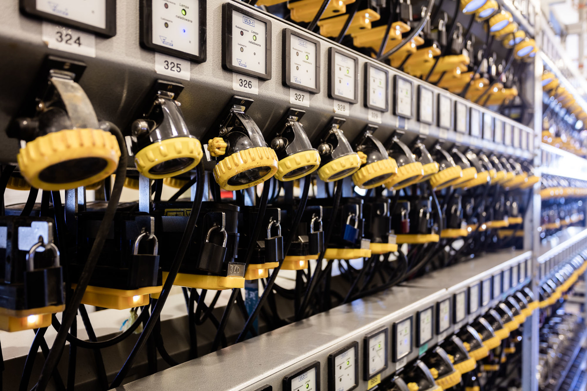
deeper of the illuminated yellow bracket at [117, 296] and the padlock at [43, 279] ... The illuminated yellow bracket
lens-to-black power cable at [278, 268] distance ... 84 centimetres
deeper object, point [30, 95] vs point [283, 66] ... Point [283, 66]
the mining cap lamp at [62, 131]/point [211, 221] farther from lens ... Point [211, 221]
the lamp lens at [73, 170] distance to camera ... 53 centimetres
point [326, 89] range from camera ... 84 centimetres
